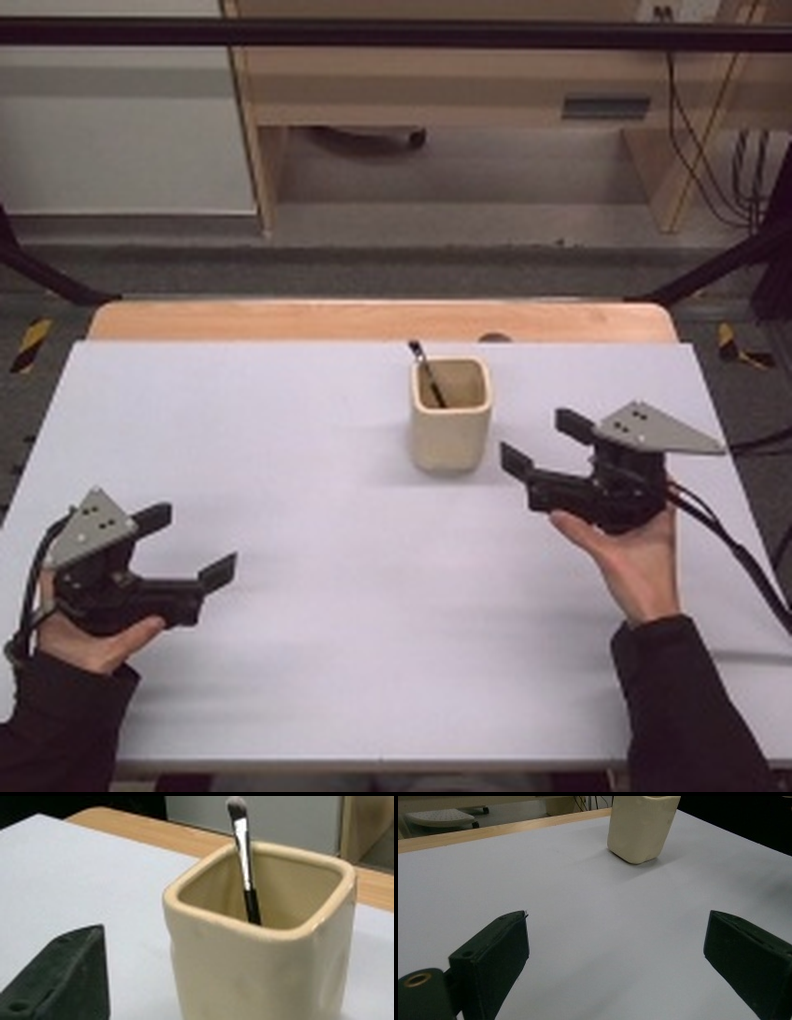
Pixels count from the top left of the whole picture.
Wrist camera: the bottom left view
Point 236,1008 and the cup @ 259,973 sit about 3.1 cm from each other.
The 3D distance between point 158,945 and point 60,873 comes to 18.5 cm.
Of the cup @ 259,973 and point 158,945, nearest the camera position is the cup @ 259,973.
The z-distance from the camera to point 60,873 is 49.2 cm.
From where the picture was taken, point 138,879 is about 46.3 cm away.
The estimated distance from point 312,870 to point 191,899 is 6.8 cm.
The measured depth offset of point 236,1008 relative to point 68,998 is 13.9 cm.
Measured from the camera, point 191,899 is 23.7 cm away.
